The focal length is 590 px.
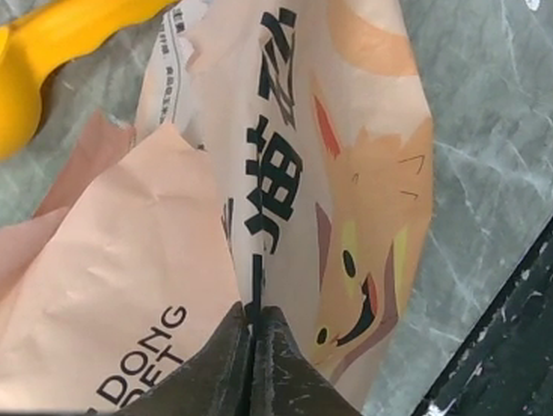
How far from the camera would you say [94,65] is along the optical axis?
0.989 ft

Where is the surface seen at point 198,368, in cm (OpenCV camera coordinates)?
(-1.3, 2.7, 9.8)

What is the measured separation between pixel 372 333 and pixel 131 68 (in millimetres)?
181

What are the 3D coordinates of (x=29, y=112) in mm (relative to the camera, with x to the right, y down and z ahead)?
(-111, -43, 270)

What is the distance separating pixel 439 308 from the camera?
11.66 inches

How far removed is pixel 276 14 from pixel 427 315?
0.201m

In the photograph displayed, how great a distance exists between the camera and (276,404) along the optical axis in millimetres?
82

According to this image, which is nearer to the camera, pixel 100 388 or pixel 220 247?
pixel 100 388

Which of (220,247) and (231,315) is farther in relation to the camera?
(220,247)

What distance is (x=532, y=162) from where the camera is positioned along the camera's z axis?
29.9cm

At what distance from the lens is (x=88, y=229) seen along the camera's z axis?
6.76 inches

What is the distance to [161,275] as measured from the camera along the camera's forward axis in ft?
0.538

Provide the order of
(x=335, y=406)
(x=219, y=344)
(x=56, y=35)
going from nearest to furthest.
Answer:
(x=335, y=406) → (x=219, y=344) → (x=56, y=35)

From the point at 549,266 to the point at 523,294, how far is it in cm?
2.0

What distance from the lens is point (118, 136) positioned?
11.33 inches

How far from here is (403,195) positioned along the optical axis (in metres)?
0.211

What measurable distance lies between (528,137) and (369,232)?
0.143m

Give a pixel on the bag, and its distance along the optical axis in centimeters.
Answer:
(315, 109), 17.0 centimeters
